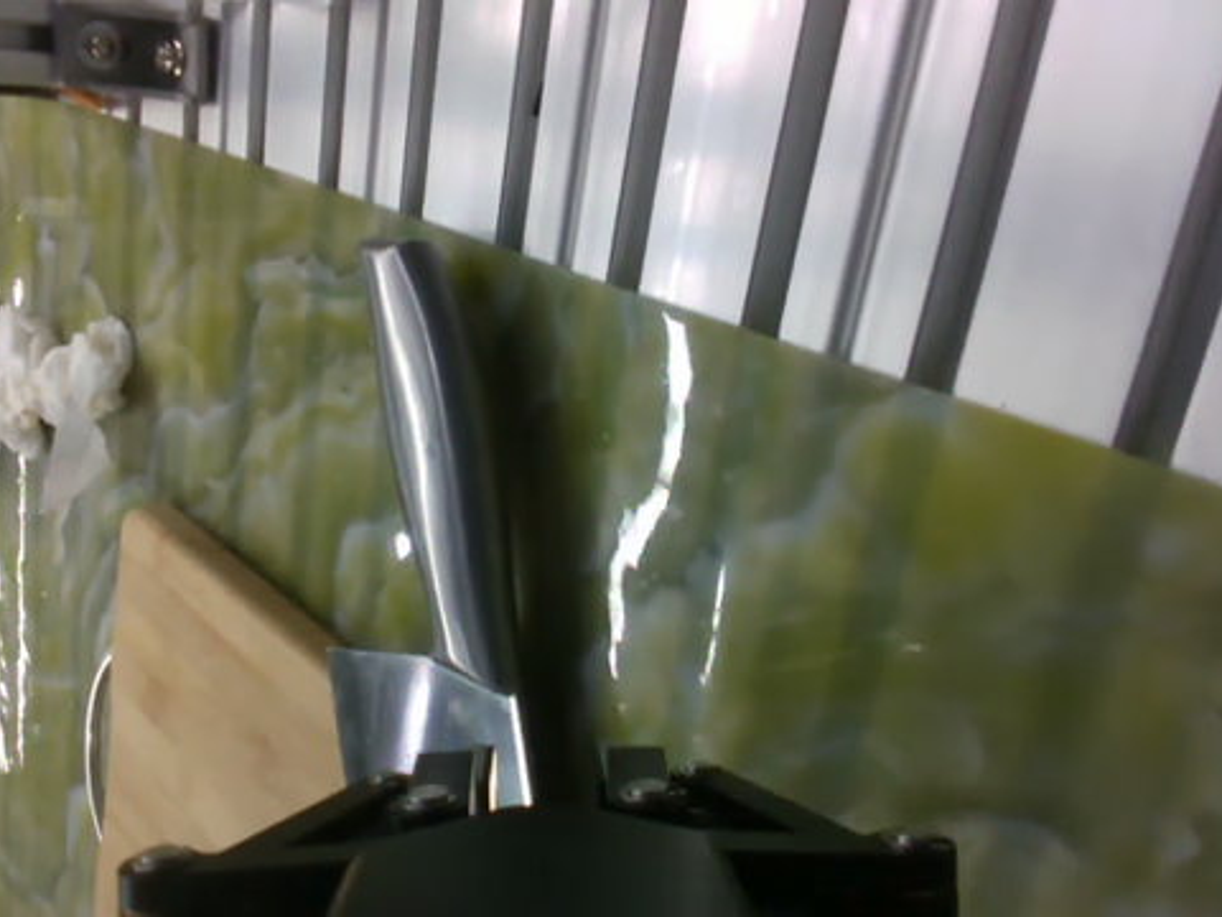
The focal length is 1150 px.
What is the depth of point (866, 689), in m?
0.24
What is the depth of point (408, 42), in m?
0.31
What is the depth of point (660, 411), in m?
0.27
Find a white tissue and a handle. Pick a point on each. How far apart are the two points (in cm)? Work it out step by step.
White tissue: pixel (16, 383), depth ~ 48.4 cm
Handle: pixel (423, 357), depth ~ 28.7 cm
Gap in the image plane ~ 19.3 cm
Depth gap = 48.4 - 28.7 = 19.7 cm
Distance = sqrt(gap in the image plane**2 + depth gap**2) = sqrt(19.3**2 + 19.7**2) = 27.6 cm
